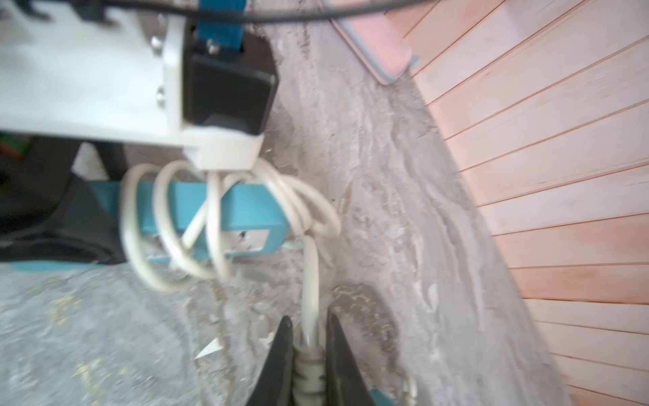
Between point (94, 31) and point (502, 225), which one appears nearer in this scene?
point (94, 31)

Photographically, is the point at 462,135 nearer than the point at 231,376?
No

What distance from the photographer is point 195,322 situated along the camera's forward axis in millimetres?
187

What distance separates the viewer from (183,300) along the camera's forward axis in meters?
0.186

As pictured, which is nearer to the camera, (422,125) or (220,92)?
(220,92)

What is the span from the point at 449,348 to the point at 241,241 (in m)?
0.338

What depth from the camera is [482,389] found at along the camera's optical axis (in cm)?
32.4

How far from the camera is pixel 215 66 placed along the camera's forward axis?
71 mm

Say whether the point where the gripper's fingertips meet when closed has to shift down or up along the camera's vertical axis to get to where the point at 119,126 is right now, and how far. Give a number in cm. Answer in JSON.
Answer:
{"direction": "up", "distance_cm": 7.1}

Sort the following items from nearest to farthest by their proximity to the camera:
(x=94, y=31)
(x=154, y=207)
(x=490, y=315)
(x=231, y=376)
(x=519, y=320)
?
(x=94, y=31)
(x=154, y=207)
(x=231, y=376)
(x=490, y=315)
(x=519, y=320)

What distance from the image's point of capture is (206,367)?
0.182m

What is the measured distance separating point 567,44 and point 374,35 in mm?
265

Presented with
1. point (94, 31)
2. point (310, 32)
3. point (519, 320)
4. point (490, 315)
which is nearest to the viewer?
point (94, 31)

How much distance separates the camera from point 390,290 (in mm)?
291

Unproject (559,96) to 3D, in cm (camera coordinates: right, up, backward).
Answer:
(37.3, 14.4, -33.9)

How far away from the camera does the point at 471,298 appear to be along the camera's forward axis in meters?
0.364

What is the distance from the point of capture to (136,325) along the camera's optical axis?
0.556 feet

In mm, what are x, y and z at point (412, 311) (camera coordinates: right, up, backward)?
(134, -138, -299)

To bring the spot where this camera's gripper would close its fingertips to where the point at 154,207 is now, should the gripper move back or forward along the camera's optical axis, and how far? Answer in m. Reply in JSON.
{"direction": "forward", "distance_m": 0.019}

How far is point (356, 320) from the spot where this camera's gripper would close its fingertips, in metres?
0.185

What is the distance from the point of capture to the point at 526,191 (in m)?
0.407

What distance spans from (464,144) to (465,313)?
29.2 cm

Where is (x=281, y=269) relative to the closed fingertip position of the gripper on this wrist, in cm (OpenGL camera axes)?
(-3.1, -1.5, -13.6)

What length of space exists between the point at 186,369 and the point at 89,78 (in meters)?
0.195

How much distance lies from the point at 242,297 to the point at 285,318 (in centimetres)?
13.1

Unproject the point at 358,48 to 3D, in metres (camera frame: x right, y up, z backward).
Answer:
(0.074, 0.220, -0.351)

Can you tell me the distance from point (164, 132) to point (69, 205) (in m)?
0.051
